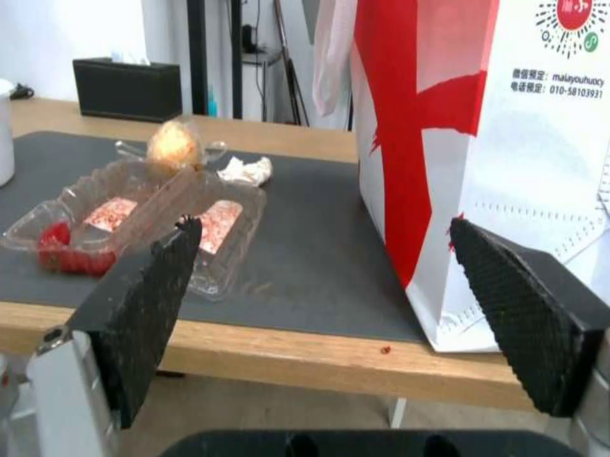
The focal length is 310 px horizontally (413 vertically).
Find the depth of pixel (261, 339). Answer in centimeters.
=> Roughly 26.9 centimeters.
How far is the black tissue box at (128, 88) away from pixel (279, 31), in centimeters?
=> About 209.6 centimeters.
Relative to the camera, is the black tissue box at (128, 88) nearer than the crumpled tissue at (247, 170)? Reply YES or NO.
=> NO
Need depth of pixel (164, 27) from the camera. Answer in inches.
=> I'd estimate 35.8 inches.
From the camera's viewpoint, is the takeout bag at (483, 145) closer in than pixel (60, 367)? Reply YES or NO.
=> NO
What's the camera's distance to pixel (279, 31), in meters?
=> Maybe 2.573 meters.
